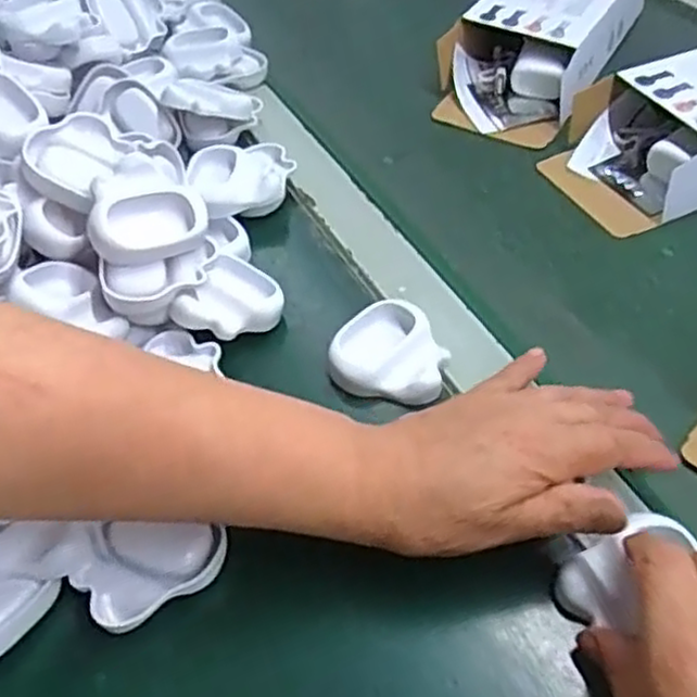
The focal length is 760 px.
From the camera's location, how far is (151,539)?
1.157ft

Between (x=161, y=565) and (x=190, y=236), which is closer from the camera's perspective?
(x=161, y=565)

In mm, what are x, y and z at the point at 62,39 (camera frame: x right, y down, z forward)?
(-201, -217, 531)

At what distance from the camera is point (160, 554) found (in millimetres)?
346

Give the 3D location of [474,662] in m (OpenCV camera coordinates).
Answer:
(0.052, 0.129, 0.317)

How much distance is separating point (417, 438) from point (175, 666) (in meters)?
0.140

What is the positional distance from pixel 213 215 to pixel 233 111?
102mm

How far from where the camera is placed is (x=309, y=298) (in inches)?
18.49

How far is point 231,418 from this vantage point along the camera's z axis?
30.0cm

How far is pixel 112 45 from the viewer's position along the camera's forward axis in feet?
1.880

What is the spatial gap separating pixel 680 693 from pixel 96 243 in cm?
33.1

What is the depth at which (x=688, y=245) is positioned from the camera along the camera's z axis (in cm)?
47.2

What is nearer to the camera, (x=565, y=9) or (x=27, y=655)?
(x=27, y=655)

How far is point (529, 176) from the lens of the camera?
0.531 m

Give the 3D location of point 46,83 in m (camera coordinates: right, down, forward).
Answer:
(-0.214, -0.188, 0.535)

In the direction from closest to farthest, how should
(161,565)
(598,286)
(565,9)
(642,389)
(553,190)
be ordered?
(161,565) < (642,389) < (598,286) < (553,190) < (565,9)

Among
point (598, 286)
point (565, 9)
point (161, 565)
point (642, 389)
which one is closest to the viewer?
point (161, 565)

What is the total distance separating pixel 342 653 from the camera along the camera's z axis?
32.7 cm

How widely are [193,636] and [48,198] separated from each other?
250 millimetres

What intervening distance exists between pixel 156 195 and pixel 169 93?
14.7cm

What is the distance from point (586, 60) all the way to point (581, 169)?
0.101 m

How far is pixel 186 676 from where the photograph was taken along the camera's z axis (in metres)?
0.325

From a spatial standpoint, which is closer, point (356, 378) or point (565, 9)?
point (356, 378)
